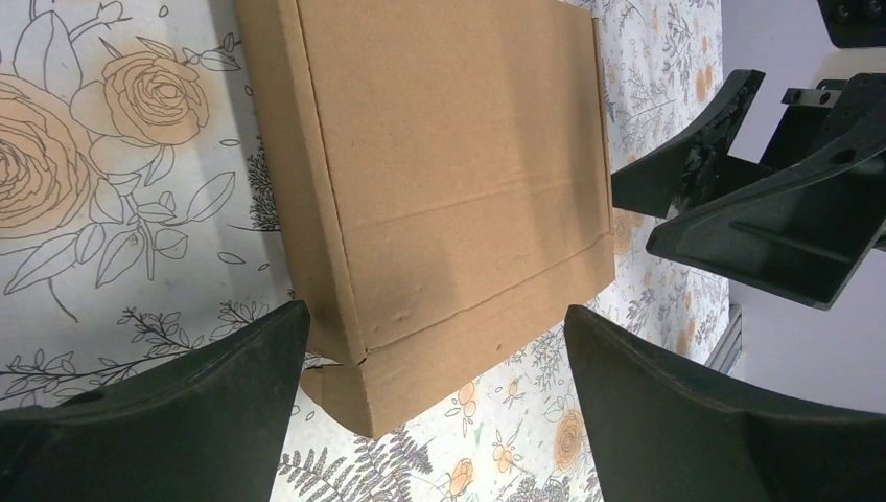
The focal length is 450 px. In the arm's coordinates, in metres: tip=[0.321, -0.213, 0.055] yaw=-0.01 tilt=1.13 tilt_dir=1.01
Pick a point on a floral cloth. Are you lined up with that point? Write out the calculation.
Floral cloth: pixel (142, 264)
Going straight down, the gripper lands at: (408, 309)
Gap right in the picture: about -0.073 m
Gap up in the picture: about 0.016 m
Picture right, in the arm's axes = (cos(yaw), sin(yaw)) = (cos(-0.01), sin(-0.01)) = (1.000, -0.010)
Picture up, in the arm's axes = (-sin(yaw), cos(yaw)) = (0.010, 1.000)
Move = gap right * picture right + gap up * picture up = -0.073 * (1.000, -0.010) + 0.016 * (0.010, 1.000) = (-0.073, 0.017) m
Goal = tip + move = (0.321, -0.213) + (-0.073, 0.017) = (0.248, -0.196) m
Length of the move = sqrt((-0.073)^2 + 0.017^2) = 0.075 m
Lined up (within 0.02 m)? 0.075 >= 0.02, so no
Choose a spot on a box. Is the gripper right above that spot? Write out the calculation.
Box: pixel (432, 124)
Going straight down, the gripper lands at: (408, 309)
Gap right in the picture: about 0.009 m
Gap up in the picture: about 0.067 m
Picture right, in the arm's axes = (cos(yaw), sin(yaw)) = (cos(-0.01), sin(-0.01)) = (1.000, -0.010)
Picture up, in the arm's axes = (-sin(yaw), cos(yaw)) = (0.010, 1.000)
Move = gap right * picture right + gap up * picture up = 0.009 * (1.000, -0.010) + 0.067 * (0.010, 1.000) = (0.010, 0.067) m
Goal = tip + move = (0.321, -0.213) + (0.010, 0.067) = (0.331, -0.146) m
Length of the move = sqrt(0.010^2 + 0.067^2) = 0.068 m
Lined up (within 0.02 m)? 0.068 >= 0.02, so no
